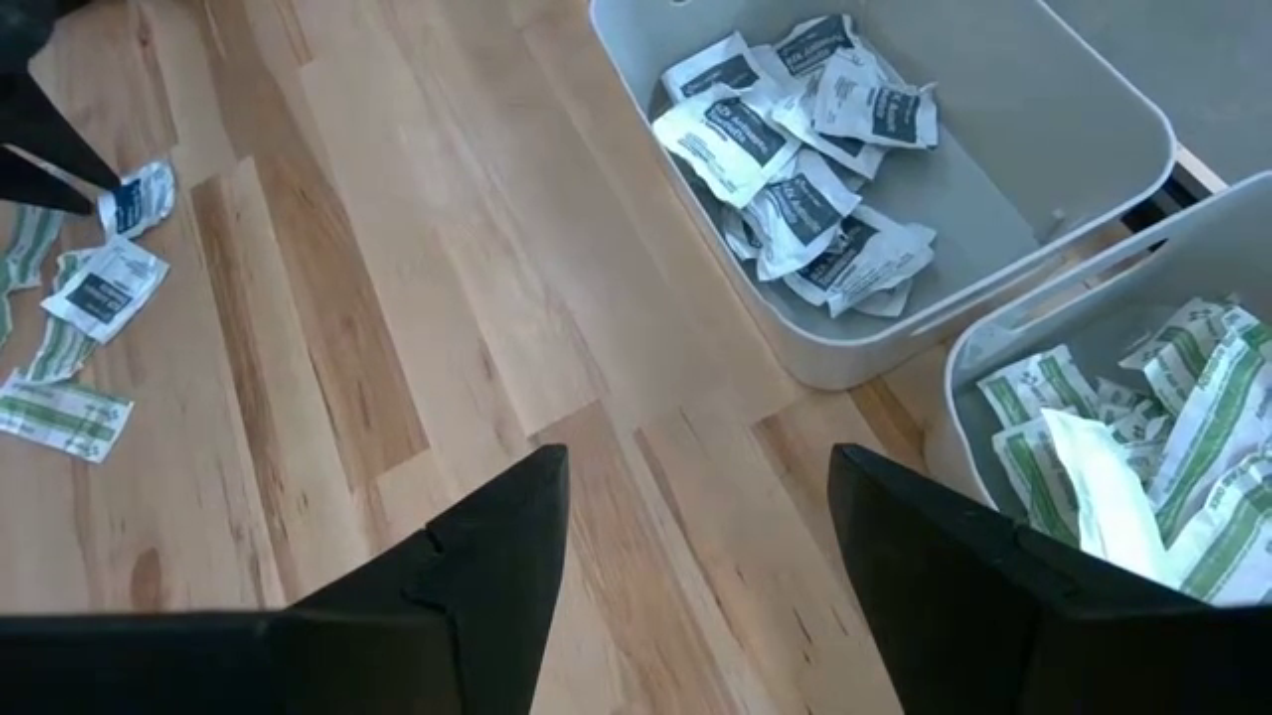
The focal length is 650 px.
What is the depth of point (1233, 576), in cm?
18.8
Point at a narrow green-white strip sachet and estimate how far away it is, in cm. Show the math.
Pixel: (60, 416)
Endpoints: (50, 445), (71, 383)
Apparent size = sqrt((71 - 50)^2 + (445 - 383)^2) = 65 px
Physical size ≈ 3.4 cm
Depth = focal length * physical size / apparent size = 650 * 3.4 / 65 = 34.0 cm
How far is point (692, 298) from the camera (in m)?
0.30
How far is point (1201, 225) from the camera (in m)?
0.20
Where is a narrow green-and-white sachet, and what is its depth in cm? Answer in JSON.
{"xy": [1221, 549], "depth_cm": 19.0}
